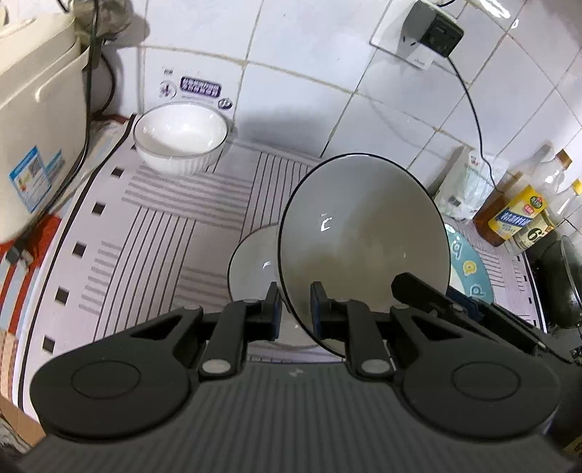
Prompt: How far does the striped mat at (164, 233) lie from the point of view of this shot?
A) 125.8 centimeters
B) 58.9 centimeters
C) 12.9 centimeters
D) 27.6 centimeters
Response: D

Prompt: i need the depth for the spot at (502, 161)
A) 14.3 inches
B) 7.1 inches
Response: A

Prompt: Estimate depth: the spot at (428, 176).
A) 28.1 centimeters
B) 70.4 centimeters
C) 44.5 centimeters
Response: C

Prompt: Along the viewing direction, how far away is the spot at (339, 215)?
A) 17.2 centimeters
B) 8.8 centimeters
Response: A

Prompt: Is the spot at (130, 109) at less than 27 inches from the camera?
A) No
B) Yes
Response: B

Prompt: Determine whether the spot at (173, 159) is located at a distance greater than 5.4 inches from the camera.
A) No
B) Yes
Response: B

